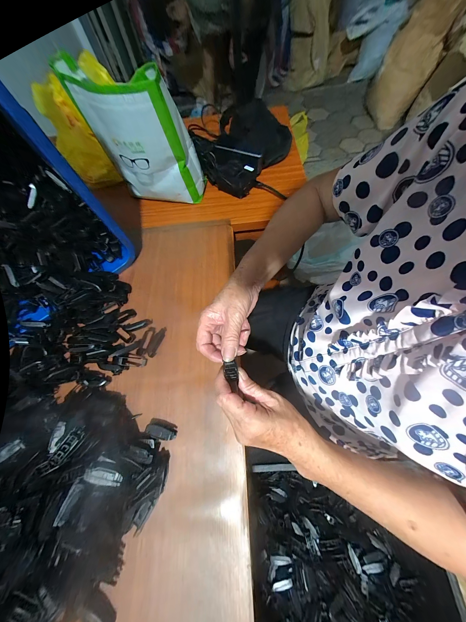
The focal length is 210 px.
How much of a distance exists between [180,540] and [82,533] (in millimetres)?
129

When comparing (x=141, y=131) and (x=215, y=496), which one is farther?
(x=141, y=131)

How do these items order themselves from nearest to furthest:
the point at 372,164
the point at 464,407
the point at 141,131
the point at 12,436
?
the point at 464,407 < the point at 372,164 < the point at 12,436 < the point at 141,131

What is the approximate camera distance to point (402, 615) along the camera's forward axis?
50.2cm

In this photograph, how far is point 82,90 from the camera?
0.343m

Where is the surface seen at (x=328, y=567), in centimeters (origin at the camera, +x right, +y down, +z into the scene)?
(24.3, 65.0, 52.3)

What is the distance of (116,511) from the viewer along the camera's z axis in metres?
0.280

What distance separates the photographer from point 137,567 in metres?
0.273

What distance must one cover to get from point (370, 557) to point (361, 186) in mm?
858

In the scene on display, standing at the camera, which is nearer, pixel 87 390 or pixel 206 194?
pixel 87 390

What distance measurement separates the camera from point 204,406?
0.347 m

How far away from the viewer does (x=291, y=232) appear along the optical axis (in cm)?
31.9

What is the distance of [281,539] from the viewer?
0.539 meters

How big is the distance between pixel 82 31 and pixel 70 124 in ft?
3.651

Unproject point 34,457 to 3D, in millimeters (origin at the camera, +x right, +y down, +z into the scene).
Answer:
(-294, 217, 306)

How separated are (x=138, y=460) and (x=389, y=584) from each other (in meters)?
0.753

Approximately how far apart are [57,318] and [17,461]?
0.792 feet

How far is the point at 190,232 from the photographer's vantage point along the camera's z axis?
504 millimetres

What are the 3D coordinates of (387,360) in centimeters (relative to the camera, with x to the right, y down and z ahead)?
(16.7, 5.3, 22.2)

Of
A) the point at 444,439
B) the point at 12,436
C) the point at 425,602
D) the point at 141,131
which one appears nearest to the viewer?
the point at 444,439

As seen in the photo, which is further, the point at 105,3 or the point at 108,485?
the point at 105,3

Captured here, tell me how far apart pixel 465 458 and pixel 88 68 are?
1.093 meters

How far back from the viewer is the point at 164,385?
14.63 inches
